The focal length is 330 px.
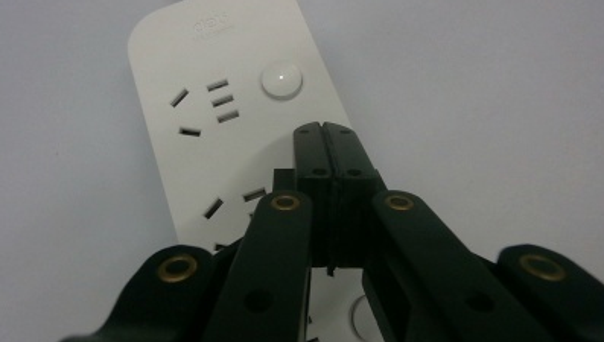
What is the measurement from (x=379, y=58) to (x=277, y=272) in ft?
0.422

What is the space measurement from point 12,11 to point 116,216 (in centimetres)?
12.4

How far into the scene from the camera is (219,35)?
12.2 centimetres

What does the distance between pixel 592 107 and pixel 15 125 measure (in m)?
0.262

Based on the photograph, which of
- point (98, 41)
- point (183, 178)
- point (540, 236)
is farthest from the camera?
point (98, 41)

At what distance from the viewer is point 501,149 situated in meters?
0.144

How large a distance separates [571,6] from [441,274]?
0.177 metres

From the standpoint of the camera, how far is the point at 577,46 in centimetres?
15.5

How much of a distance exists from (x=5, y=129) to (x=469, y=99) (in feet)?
0.701

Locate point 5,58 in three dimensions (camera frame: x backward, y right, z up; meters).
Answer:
(-0.158, -0.145, 0.055)

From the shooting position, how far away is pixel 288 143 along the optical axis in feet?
0.368

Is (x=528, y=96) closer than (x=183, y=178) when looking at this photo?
No

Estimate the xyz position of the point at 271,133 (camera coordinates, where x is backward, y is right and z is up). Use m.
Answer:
(-0.113, -0.010, 0.013)

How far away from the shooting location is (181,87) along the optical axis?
0.385 ft

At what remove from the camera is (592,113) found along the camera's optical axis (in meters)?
0.147

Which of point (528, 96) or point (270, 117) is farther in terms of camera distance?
point (528, 96)

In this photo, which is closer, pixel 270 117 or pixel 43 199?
pixel 270 117

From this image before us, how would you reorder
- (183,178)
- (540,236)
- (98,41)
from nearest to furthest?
(183,178), (540,236), (98,41)

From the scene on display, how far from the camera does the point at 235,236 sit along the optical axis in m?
0.106

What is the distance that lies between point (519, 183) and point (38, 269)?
0.204 metres

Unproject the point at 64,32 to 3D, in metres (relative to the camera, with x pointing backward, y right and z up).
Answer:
(-0.161, -0.118, 0.069)

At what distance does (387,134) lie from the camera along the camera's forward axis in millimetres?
147

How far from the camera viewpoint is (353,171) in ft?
0.271
